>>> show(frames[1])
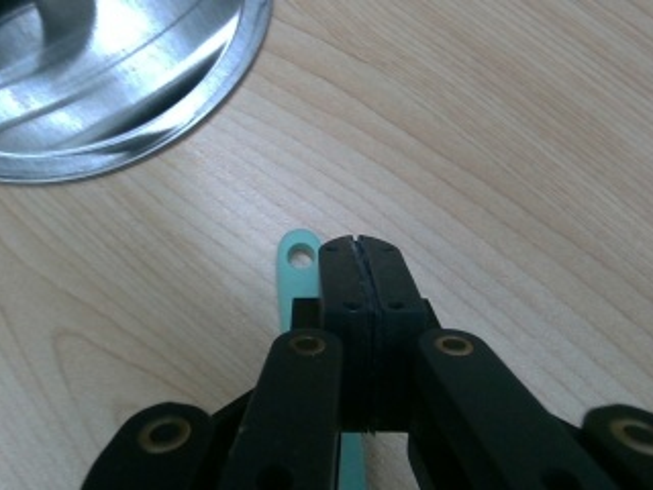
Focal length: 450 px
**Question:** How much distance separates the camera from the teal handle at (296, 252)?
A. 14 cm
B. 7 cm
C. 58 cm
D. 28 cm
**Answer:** A

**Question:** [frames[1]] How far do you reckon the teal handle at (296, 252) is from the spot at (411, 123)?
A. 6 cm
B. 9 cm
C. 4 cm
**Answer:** A

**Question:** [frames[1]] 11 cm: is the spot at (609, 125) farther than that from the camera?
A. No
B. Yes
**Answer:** B

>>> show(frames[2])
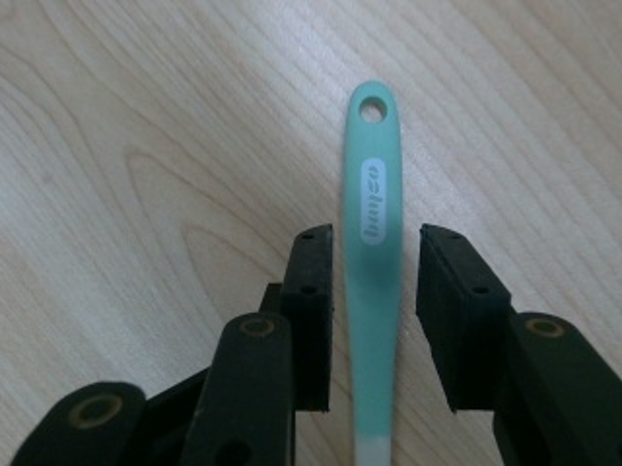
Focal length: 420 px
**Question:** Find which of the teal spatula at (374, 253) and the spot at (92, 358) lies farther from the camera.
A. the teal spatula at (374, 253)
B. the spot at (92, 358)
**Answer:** B

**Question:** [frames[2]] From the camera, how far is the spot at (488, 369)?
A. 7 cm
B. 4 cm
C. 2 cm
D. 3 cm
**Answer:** A

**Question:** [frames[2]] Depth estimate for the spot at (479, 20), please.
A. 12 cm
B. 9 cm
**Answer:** A

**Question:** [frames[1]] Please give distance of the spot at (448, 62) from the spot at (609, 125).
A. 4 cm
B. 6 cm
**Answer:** B

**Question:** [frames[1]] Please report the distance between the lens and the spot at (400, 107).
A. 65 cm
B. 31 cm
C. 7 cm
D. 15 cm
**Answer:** D

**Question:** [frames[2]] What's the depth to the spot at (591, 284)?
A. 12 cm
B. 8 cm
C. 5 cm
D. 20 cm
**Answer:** A

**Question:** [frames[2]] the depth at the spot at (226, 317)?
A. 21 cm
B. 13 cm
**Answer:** B

